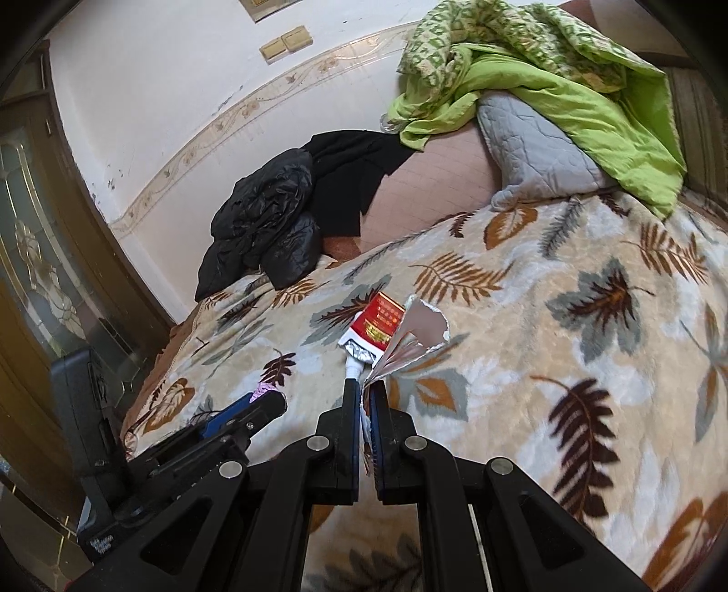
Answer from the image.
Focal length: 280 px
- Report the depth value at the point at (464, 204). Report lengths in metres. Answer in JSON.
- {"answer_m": 0.59}
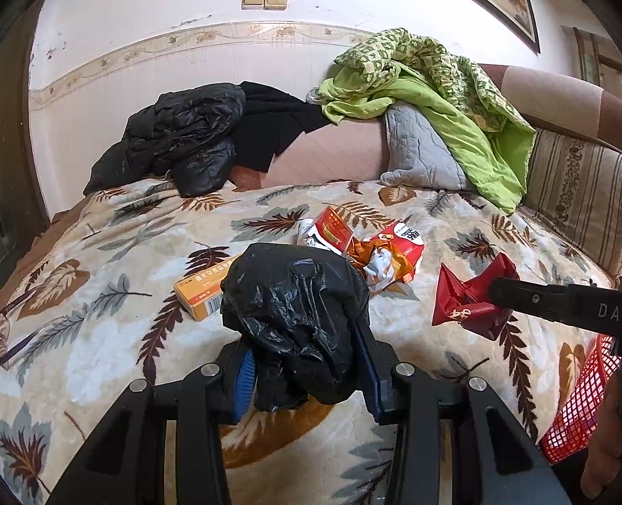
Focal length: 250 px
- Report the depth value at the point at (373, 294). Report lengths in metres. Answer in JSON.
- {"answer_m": 0.28}
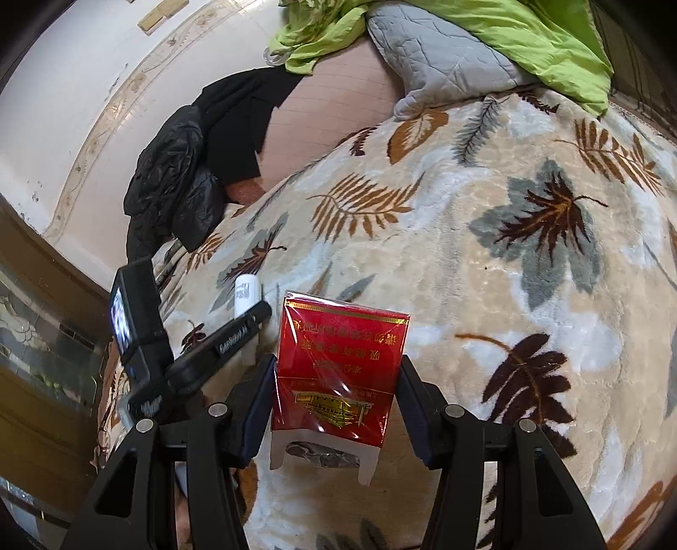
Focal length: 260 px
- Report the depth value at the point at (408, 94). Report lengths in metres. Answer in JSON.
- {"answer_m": 0.35}
